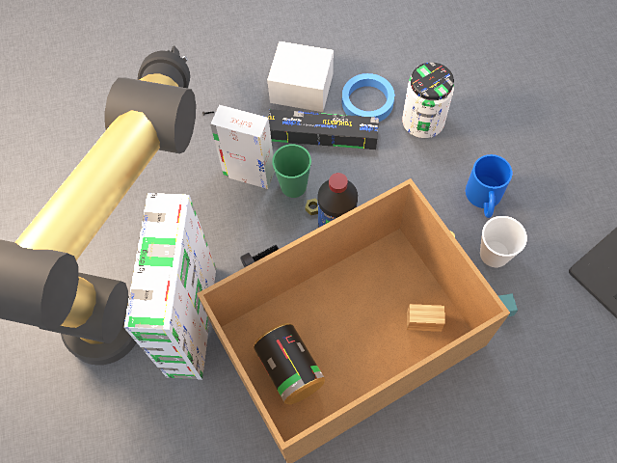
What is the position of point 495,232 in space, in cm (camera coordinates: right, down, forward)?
(32.5, 0.3, 124.9)

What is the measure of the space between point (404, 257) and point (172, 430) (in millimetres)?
488

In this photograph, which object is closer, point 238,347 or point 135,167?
point 135,167

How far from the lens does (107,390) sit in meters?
1.179

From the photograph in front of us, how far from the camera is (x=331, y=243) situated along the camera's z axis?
3.834 ft

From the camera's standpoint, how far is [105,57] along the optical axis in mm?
1467

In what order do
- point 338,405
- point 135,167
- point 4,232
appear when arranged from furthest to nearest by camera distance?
point 4,232, point 338,405, point 135,167

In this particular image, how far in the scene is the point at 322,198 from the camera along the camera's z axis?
118.1cm

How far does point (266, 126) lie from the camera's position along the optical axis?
1.190 meters

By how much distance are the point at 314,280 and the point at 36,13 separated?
33.30 inches

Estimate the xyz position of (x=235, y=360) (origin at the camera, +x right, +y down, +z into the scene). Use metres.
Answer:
(-0.104, 0.183, 1.022)

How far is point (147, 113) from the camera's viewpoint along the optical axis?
1038 mm

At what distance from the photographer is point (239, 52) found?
146.5cm

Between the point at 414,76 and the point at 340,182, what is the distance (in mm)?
264

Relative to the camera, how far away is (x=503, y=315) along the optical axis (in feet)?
3.415

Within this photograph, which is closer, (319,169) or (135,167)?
(135,167)

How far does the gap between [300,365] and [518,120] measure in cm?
65.1

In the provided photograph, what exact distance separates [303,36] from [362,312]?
1.989 ft

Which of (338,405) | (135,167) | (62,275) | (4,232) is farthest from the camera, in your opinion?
(4,232)

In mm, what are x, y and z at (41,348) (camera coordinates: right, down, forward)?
(-450, 198, 1211)

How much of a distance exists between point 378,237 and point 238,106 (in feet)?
1.286

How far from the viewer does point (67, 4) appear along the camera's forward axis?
152.9cm
